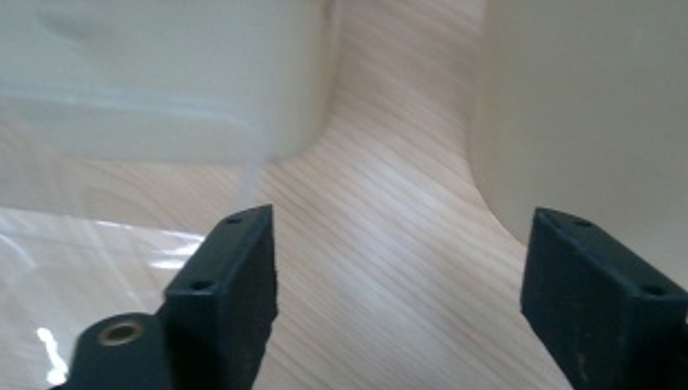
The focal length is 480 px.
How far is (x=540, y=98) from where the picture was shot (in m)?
0.15

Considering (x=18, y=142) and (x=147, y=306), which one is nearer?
(x=147, y=306)

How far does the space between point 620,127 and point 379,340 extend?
104mm

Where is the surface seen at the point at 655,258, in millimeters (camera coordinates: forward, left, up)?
(160, -106, -22)

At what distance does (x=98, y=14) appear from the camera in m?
0.16

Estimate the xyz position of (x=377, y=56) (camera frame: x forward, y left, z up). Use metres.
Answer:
(0.268, -0.018, 0.075)

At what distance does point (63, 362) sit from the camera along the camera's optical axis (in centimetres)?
17.5

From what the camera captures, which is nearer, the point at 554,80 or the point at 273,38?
the point at 554,80

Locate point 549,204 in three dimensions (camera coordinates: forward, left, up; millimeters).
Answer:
(170, -74, -4)

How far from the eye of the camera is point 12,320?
185 millimetres

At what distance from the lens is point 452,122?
236 millimetres

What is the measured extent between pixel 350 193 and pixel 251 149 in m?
0.05

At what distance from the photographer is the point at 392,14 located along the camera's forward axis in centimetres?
28.9

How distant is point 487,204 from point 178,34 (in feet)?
0.45

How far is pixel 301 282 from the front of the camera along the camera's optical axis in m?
0.19

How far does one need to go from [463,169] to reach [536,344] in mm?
83

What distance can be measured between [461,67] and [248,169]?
12.6cm

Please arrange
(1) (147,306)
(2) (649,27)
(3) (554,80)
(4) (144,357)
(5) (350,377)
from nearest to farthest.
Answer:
1. (4) (144,357)
2. (2) (649,27)
3. (3) (554,80)
4. (5) (350,377)
5. (1) (147,306)

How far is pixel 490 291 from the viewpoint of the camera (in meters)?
0.18

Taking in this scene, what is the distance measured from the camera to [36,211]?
216 mm

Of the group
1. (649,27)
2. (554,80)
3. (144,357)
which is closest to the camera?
(144,357)

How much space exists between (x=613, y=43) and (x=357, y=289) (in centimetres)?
11.7

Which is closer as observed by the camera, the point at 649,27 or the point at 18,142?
the point at 649,27
